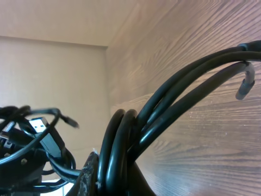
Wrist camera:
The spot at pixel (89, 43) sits 101.8 cm from the camera.
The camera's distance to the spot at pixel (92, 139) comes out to 102.2 cm.
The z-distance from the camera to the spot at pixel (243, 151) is 32.5 cm.
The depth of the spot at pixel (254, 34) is 30.5 cm.
